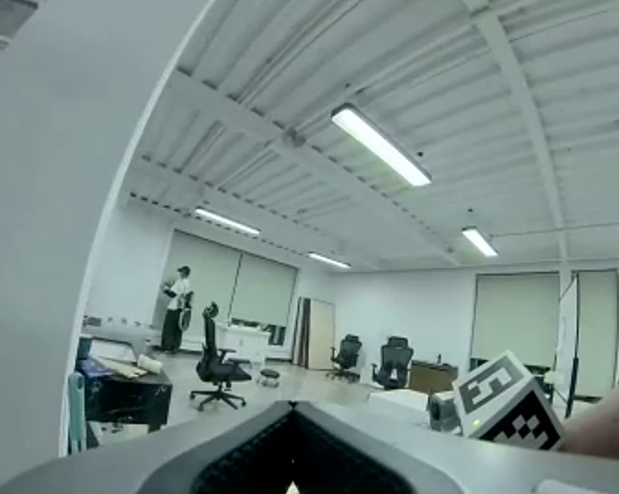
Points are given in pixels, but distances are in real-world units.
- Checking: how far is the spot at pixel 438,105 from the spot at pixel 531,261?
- That's roughly 377.4 centimetres.
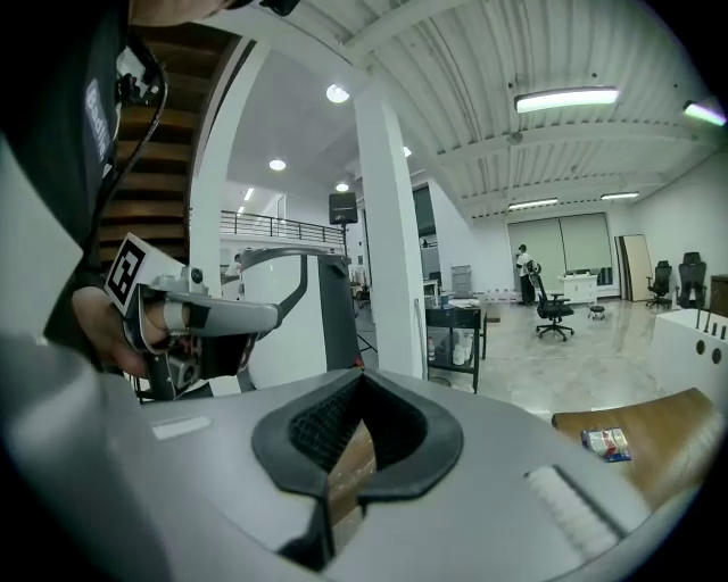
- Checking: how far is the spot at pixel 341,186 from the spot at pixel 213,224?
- That's roughly 730.3 centimetres.
